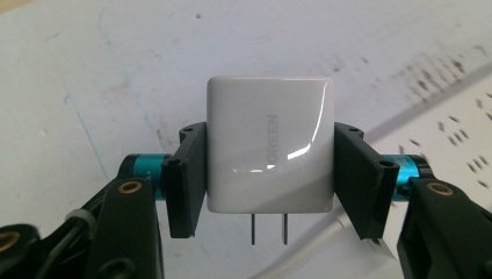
[request] open gripper how much for the small white square plug-in charger seen at <270, 115>, in m? No need to be exact. Return JSON.
[reply] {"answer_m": 0.05}
[request] As seen in the photo, which lies farther from the camera: the small white square plug-in charger seen at <270, 115> or the power strip seen at <446, 135>? Return JSON.
[reply] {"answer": "power strip"}
